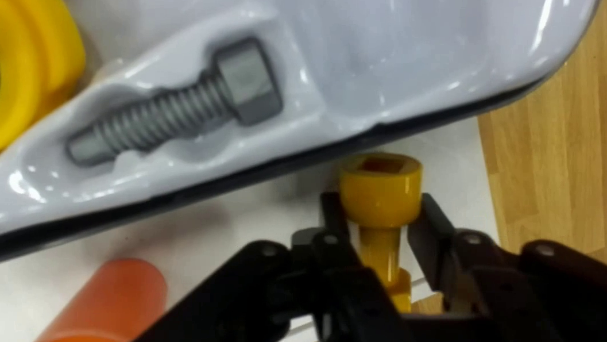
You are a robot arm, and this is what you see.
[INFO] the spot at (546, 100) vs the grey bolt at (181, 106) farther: spot at (546, 100)
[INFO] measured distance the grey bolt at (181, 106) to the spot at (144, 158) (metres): 0.016
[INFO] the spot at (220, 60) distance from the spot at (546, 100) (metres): 0.280
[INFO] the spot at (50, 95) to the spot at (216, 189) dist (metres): 0.045
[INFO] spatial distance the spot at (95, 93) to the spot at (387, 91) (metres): 0.073
